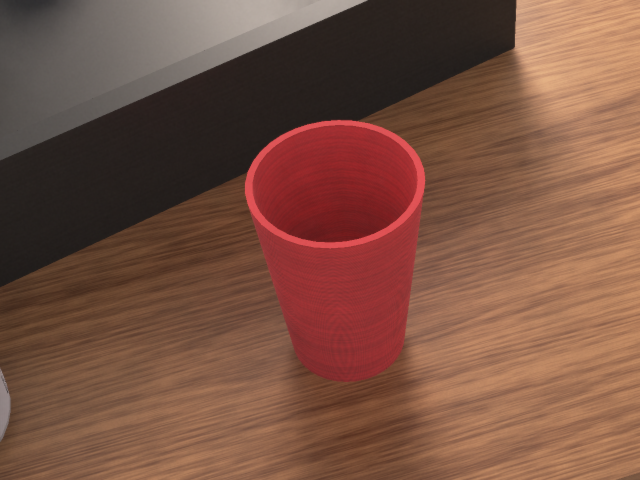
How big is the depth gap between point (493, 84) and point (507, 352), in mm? Something like 123mm.
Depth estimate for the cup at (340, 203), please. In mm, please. 623mm.
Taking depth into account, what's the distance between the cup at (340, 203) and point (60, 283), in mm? Just about 152mm.
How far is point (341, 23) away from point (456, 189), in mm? Around 101mm, point to point.
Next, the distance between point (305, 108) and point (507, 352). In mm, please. Close to 171mm.
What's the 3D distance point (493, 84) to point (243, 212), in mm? Estimated: 158mm.
